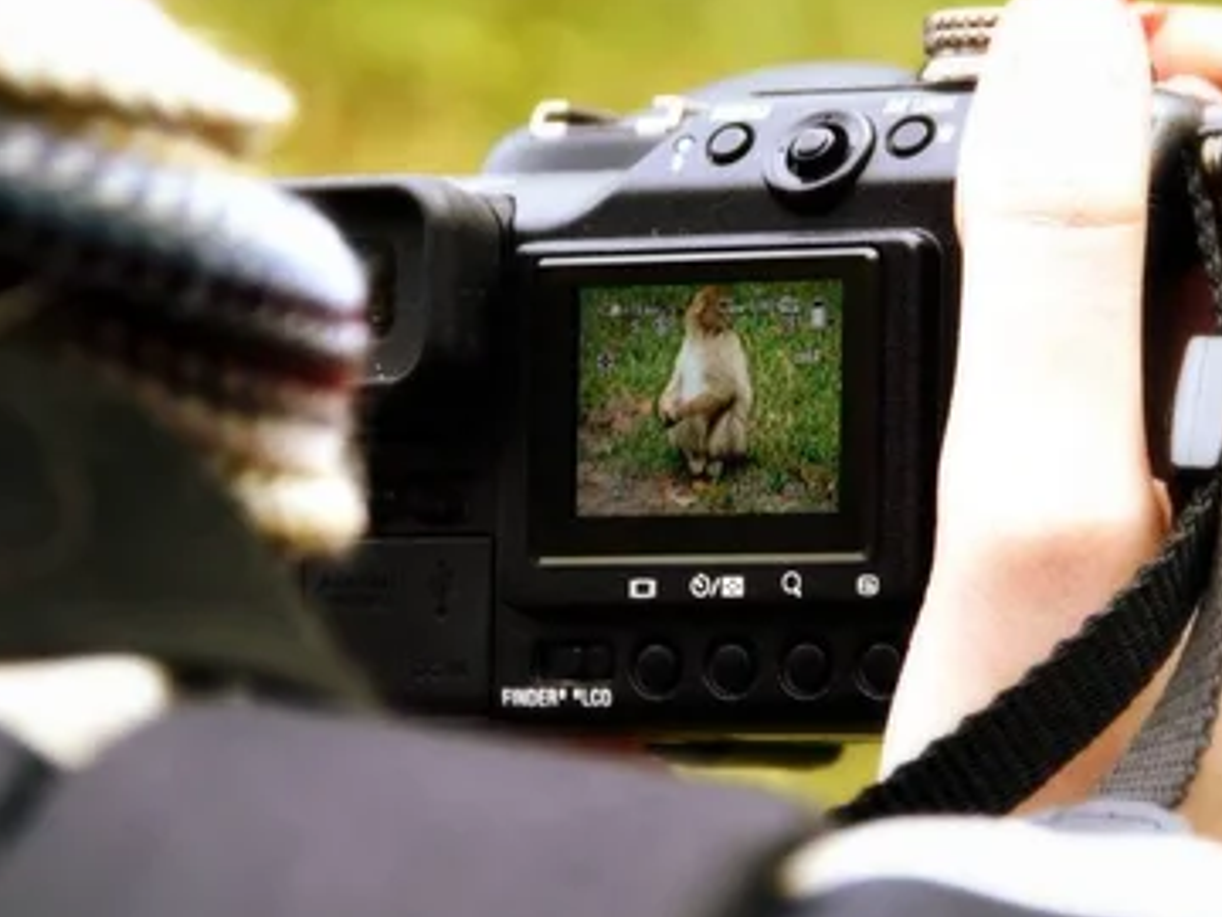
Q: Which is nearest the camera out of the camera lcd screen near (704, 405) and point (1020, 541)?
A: point (1020, 541)
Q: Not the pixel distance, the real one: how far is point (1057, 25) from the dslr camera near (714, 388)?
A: roughly 8.1 cm
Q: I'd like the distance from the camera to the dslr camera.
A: roughly 55.2 cm
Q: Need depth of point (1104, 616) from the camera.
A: roughly 45.7 cm
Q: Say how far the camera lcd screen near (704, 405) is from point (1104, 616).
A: roughly 10.4 cm
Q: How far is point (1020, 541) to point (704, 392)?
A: roughly 9.1 cm
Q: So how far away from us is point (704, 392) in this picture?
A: roughly 55.3 cm
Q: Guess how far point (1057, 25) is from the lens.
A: roughly 48.5 cm
